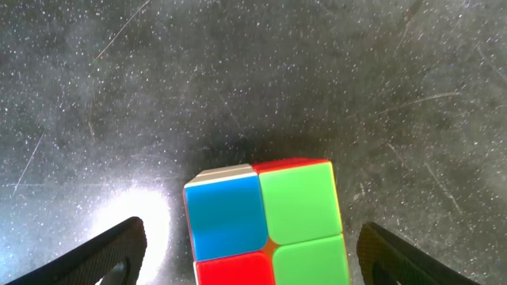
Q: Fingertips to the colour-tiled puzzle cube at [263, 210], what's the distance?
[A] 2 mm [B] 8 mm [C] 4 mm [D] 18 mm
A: [D] 18 mm
